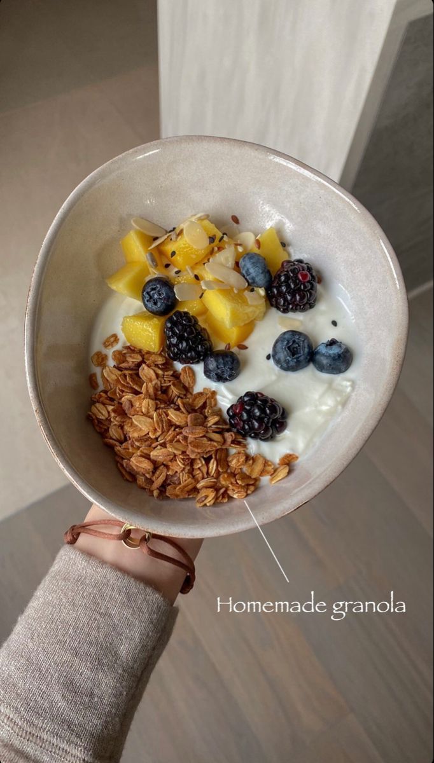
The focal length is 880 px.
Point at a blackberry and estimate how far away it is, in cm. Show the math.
Pixel: (257, 416)
Opposite edges: (227, 411), (286, 422)
Size in the image = sqrt((286 - 227)^2 + (422 - 411)^2) = 60 px
True size: about 2.5 cm
Depth = focal length * true size / size in the image = 880 * 2.5 / 60 = 36.7 cm
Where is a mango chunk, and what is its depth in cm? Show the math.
Pixel: (187, 249)
Opposite edges: (167, 259), (220, 233)
Size in the image = sqrt((220 - 167)^2 + (259 - 233)^2) = 59 px
True size: about 2.5 cm
Depth = focal length * true size / size in the image = 880 * 2.5 / 59 = 37.3 cm
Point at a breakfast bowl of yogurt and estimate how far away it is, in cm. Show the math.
Pixel: (212, 335)
Opposite edges: (151, 530), (270, 152)
Size in the image = sqrt((270 - 151)^2 + (530 - 152)^2) = 396 px
True size: about 16.8 cm
Depth = focal length * true size / size in the image = 880 * 16.8 / 396 = 37.3 cm
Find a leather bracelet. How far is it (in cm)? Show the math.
Pixel: (137, 544)
Opposite edges: (71, 526), (195, 568)
Size in the image = sqrt((195 - 71)^2 + (568 - 526)^2) = 131 px
True size: about 5.5 cm
Depth = focal length * true size / size in the image = 880 * 5.5 / 131 = 36.9 cm
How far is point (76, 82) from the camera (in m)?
0.338
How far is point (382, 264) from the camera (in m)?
0.365
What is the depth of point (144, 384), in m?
0.373
